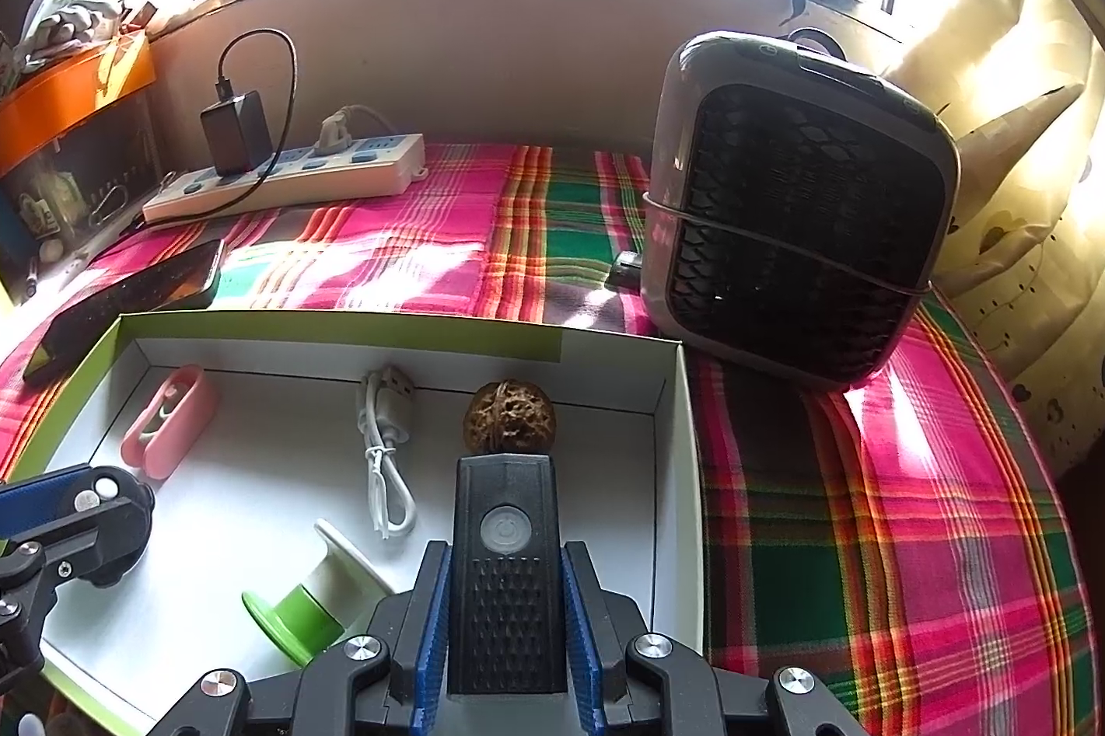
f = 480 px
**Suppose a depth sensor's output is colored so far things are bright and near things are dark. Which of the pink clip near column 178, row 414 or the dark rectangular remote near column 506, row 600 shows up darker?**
the dark rectangular remote

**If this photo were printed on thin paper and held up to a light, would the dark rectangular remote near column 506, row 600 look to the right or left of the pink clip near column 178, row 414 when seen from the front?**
right

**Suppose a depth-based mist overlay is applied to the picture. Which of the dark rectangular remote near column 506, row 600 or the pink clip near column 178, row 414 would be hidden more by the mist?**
the pink clip

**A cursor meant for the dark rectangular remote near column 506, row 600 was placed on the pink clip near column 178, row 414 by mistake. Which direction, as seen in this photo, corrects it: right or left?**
right

